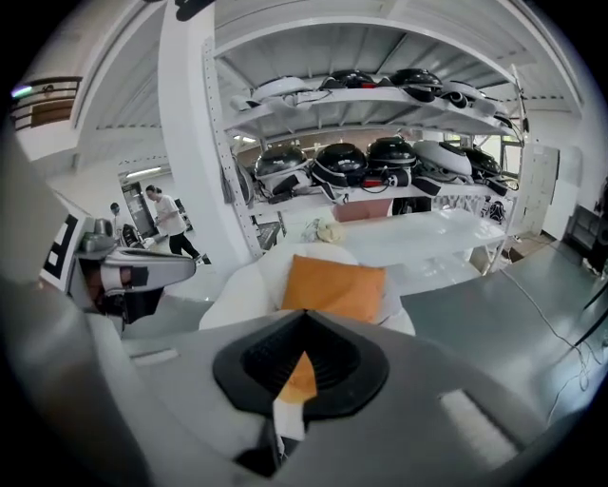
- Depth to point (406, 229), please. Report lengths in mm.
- Estimated at 963 mm.
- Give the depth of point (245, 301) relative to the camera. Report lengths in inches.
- Looks like 22.3 in.
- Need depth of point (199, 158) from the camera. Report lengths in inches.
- I'd estimate 18.2 in.
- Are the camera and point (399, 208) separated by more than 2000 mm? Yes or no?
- no
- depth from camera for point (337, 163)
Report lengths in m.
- 0.613 m, roughly.
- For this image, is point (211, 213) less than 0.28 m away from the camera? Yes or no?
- no
